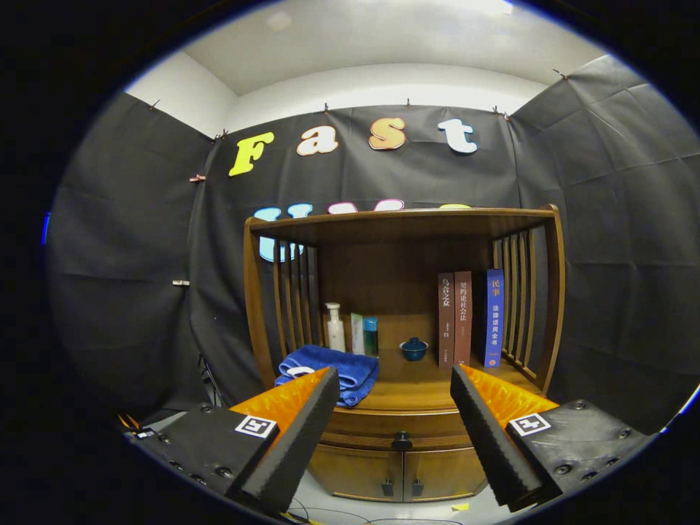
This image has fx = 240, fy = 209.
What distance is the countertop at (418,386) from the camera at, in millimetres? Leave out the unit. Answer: 416
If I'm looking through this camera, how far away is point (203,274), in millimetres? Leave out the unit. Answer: 1180
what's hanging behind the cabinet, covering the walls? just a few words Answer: black fabric sheets
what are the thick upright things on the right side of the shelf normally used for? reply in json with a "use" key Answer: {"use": "reading"}
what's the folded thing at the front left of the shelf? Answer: it's a blue cloth that looks like a towel.
